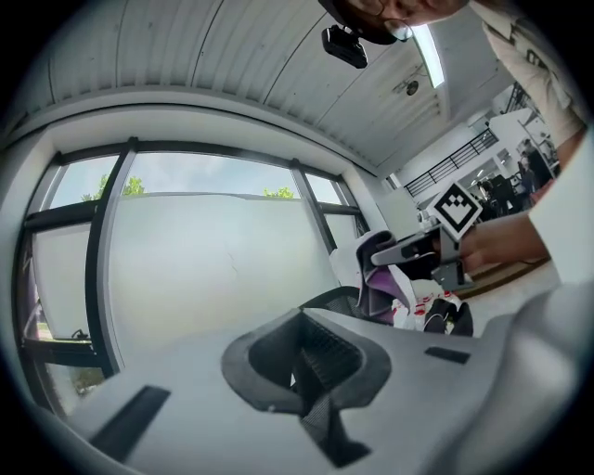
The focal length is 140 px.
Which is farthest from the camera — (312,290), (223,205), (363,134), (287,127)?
(363,134)

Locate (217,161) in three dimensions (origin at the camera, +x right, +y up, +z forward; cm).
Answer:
(-76.6, 72.7, 113.0)

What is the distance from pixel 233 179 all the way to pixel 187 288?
968 millimetres

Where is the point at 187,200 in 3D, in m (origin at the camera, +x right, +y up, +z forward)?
(-0.799, 0.270, 0.845)

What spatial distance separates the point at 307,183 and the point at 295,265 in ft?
3.229

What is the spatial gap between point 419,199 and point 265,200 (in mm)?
6343

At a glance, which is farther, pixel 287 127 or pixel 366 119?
pixel 366 119

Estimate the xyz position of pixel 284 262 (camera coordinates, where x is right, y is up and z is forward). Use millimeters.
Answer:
(-109, -196, 1111)

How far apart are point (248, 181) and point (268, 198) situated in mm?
266

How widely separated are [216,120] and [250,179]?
63.6cm

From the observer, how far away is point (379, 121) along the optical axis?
1622mm

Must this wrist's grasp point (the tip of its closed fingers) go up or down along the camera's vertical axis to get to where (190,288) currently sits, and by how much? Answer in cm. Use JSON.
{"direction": "down", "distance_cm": 24.7}

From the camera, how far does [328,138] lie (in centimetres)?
166.6

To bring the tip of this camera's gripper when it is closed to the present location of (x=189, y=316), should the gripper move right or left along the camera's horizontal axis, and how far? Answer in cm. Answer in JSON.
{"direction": "left", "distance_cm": 63.1}

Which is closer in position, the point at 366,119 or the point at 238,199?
the point at 238,199

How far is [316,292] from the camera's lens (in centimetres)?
116.9

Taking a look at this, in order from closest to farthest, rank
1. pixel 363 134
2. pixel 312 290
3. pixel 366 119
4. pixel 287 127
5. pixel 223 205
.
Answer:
1. pixel 223 205
2. pixel 312 290
3. pixel 287 127
4. pixel 366 119
5. pixel 363 134

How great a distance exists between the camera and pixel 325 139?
5.303 feet

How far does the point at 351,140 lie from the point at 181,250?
2650mm

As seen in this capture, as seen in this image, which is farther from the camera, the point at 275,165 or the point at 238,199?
the point at 275,165

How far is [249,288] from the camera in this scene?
2.893 ft

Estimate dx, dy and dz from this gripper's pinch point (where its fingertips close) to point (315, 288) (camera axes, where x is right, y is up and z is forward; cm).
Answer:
(14.1, -39.4, 106.1)

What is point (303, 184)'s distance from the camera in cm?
155.1

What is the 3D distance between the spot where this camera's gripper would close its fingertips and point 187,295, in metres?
0.902

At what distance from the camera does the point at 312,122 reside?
4.951 ft

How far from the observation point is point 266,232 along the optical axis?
3.683 ft

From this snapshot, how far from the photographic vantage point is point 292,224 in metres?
1.307
